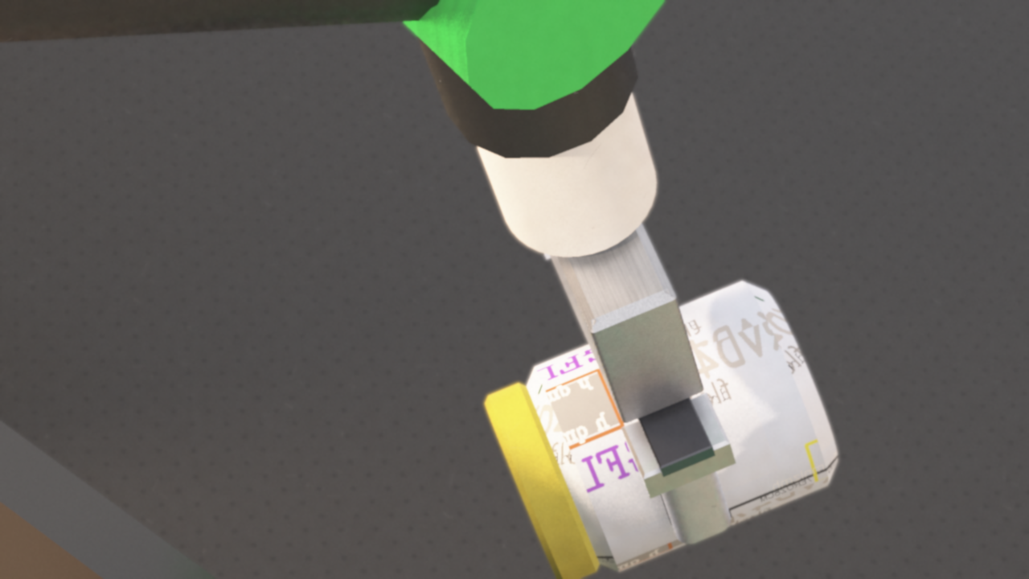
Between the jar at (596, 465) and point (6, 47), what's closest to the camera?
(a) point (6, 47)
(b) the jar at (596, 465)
(b)

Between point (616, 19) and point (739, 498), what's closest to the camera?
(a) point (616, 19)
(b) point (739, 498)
(a)

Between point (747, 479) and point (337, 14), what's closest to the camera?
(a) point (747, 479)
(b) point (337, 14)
(b)

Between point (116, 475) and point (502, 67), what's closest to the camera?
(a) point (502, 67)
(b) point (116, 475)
(a)

